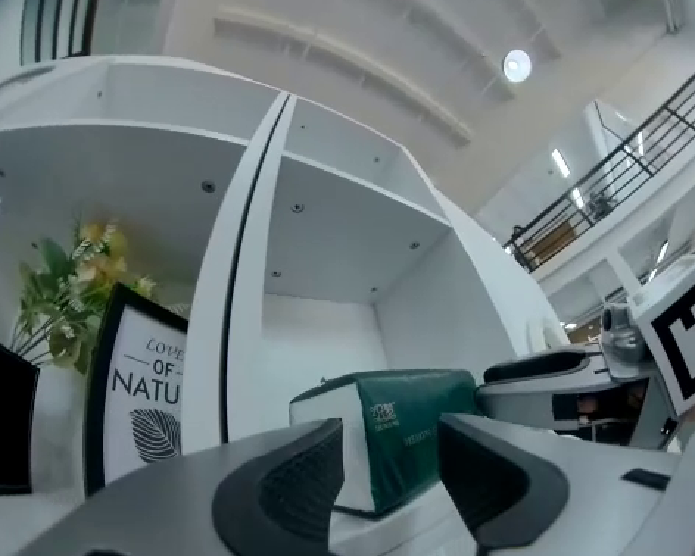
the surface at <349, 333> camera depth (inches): 16.7
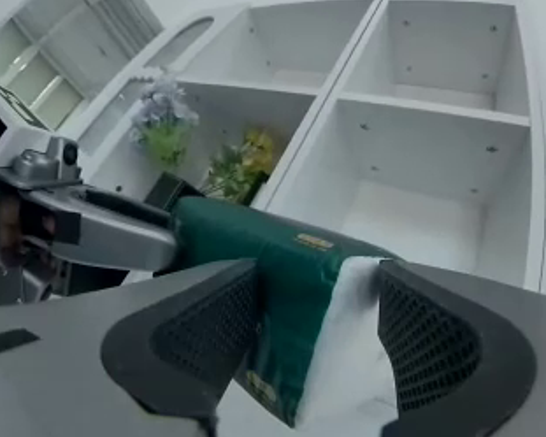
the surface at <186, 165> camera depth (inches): 23.1
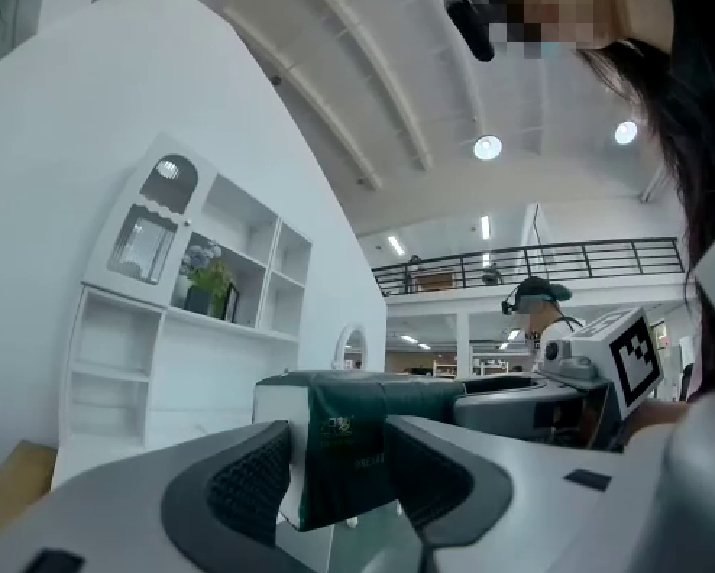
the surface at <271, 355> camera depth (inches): 49.0
